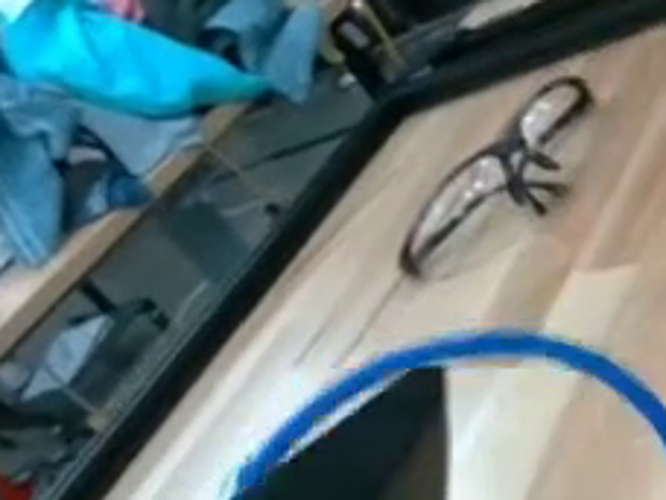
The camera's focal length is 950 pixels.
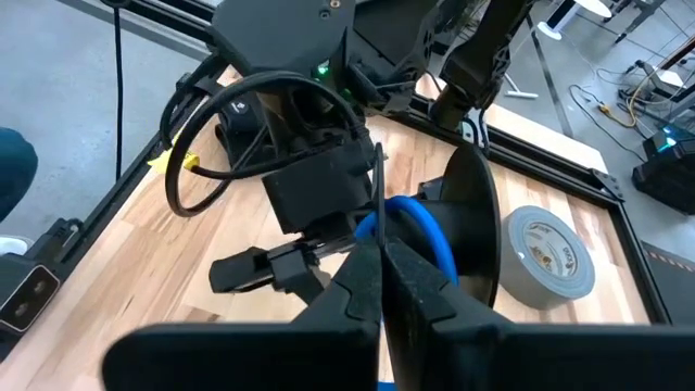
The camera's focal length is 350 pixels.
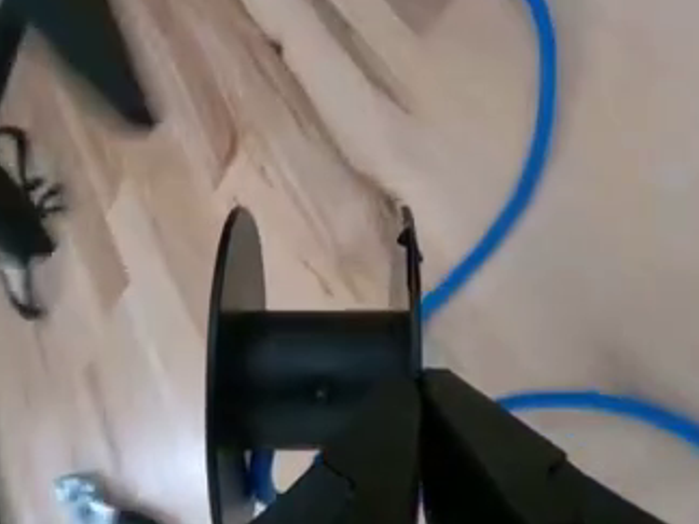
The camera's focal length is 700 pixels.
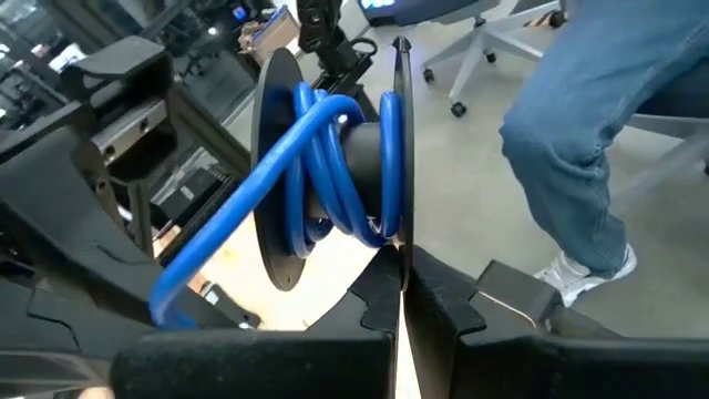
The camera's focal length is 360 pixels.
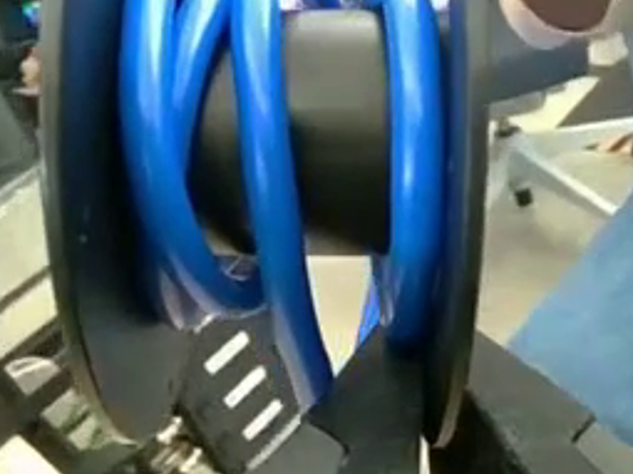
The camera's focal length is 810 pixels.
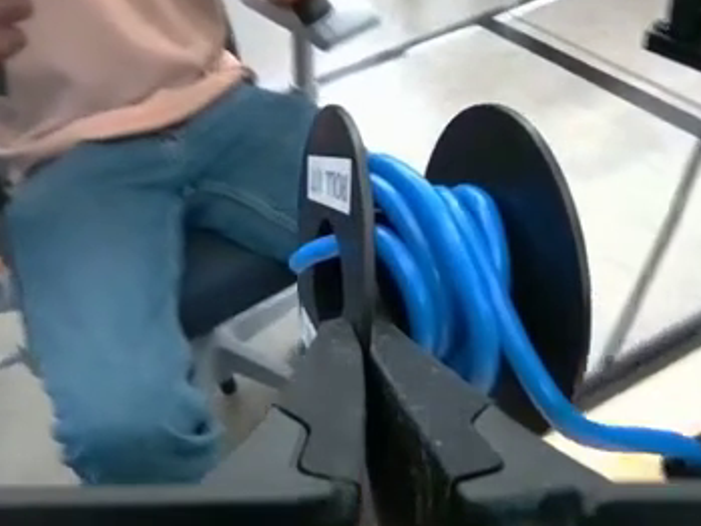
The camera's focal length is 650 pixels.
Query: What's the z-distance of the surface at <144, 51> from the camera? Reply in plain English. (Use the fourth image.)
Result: Somewhere near 0.14 m.
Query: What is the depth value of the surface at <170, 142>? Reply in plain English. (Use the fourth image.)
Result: The surface at <170, 142> sits about 0.17 m away.
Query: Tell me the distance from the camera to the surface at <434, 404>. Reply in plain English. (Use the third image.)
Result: About 0.09 m from the camera.
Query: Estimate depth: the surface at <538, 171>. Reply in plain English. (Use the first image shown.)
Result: That's 0.51 m.
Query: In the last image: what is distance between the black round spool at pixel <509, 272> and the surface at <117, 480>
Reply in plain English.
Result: 0.57 m
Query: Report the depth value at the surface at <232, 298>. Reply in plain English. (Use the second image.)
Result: That's 0.35 m.
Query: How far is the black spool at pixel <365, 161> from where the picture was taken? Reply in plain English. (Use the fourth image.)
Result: That's 0.10 m.
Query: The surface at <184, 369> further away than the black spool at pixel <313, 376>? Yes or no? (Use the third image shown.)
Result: Yes.
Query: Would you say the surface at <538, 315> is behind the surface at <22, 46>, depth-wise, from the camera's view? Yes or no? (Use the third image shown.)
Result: No.
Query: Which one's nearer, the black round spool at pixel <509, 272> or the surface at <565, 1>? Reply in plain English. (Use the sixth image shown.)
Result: Closer: the black round spool at pixel <509, 272>
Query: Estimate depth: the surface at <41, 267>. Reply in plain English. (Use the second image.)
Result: Maybe 0.27 m.
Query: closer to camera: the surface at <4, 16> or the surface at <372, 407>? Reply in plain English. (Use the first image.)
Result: I'd say the surface at <372, 407>.
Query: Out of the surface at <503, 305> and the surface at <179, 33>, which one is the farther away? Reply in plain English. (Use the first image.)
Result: Farther: the surface at <179, 33>
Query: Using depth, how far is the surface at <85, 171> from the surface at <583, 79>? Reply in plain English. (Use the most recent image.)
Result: Straight line: 1.77 m.
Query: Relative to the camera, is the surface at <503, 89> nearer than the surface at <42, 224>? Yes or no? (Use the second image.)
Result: No.
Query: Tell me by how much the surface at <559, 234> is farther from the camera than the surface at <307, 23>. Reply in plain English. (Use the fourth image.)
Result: It's 0.19 m deeper.
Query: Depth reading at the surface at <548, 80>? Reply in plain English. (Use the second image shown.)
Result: 2.81 m.
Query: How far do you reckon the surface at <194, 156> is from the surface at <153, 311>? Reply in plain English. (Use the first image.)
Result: The distance is about 2.23 m.
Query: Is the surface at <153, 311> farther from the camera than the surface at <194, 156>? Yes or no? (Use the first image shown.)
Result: Yes.
